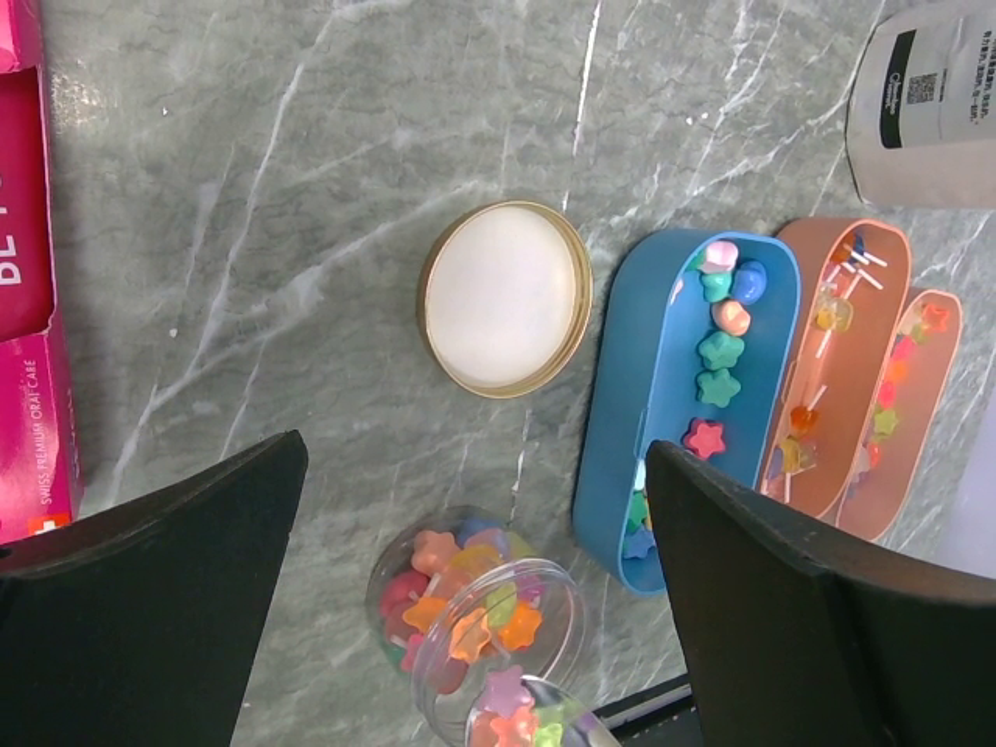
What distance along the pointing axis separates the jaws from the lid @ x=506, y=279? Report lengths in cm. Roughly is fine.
12

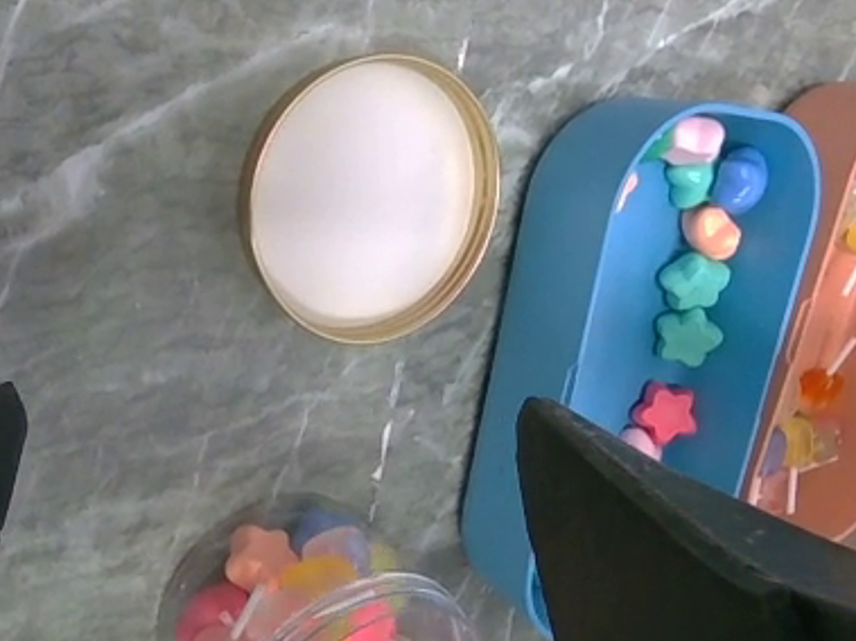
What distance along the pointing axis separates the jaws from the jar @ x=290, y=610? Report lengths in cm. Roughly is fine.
1

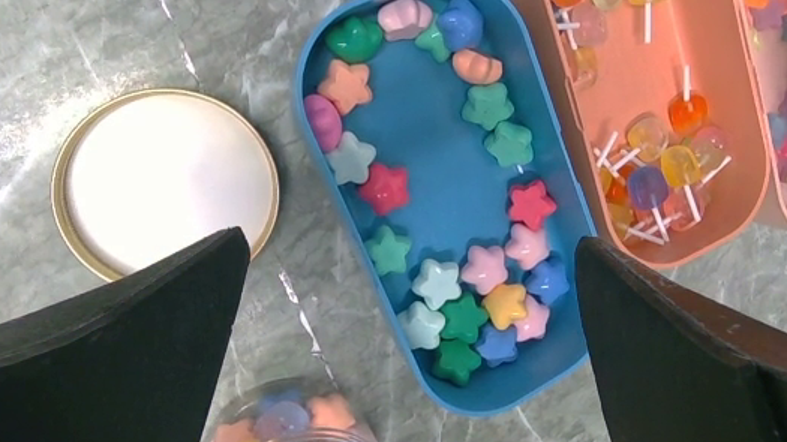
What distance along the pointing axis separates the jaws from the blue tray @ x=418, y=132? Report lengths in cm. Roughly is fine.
11

